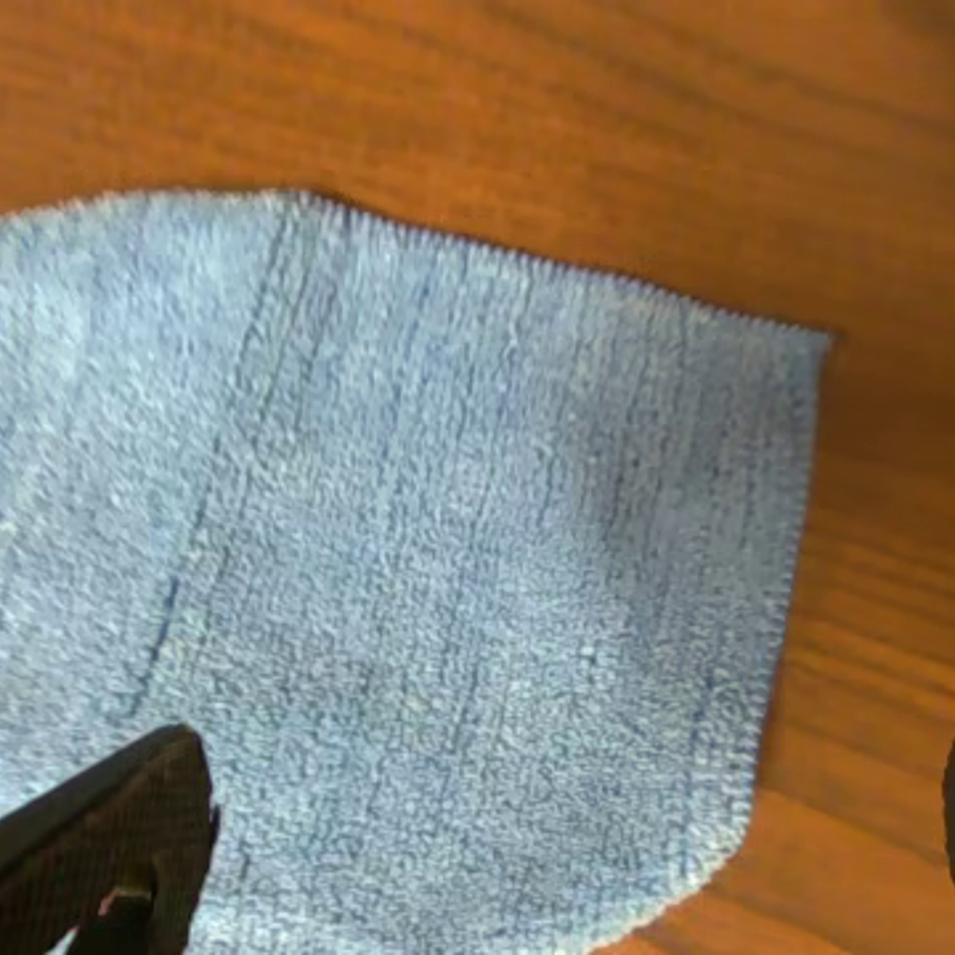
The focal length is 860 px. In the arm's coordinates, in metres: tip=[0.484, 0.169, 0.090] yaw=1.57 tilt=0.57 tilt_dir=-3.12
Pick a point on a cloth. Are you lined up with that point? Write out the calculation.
Cloth: at (298, 476)
Going straight down, the gripper lands at: (572, 695)
Gap right in the picture: about -0.062 m
Gap up in the picture: about 0.048 m
Picture right, in the arm's axes = (cos(yaw), sin(yaw)) = (cos(1.57), sin(1.57)) = (0.001, 1.000)
Picture up, in the arm's axes = (-sin(yaw), cos(yaw)) = (-1.000, 0.001)
Move = gap right * picture right + gap up * picture up = -0.062 * (0.001, 1.000) + 0.048 * (-1.000, 0.001) = (-0.048, -0.062) m
Target = tip + move = (0.484, 0.169) + (-0.048, -0.062) = (0.436, 0.107) m
Length of the move = sqrt((-0.048)^2 + (-0.062)^2) = 0.078 m
Lined up (within 0.02 m)? 0.078 >= 0.02, so no
